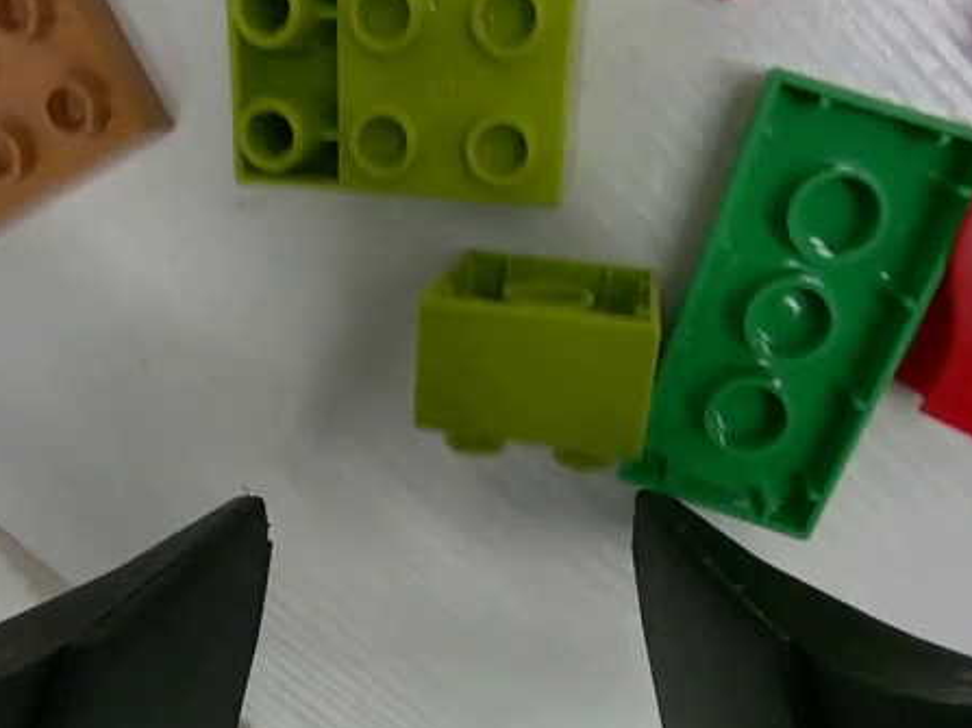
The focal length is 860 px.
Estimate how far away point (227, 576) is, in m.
0.124
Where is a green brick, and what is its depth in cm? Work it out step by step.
Location: (851, 196)
Opposite edges: (736, 513), (889, 104)
Size in the image = sqrt((889 - 736)^2 + (513 - 104)^2) = 437 px
Actual size ≈ 6.3 cm
Distance = focal length * actual size / size in the image = 860 * 6.3 / 437 = 12.4 cm
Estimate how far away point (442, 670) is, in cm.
17.2
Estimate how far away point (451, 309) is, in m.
0.112
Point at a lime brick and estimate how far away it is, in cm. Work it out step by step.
Location: (536, 348)
Opposite edges: (418, 345), (653, 374)
Size in the image = sqrt((653 - 418)^2 + (374 - 345)^2) = 237 px
Actual size ≈ 3.1 cm
Distance = focal length * actual size / size in the image = 860 * 3.1 / 237 = 11.2 cm
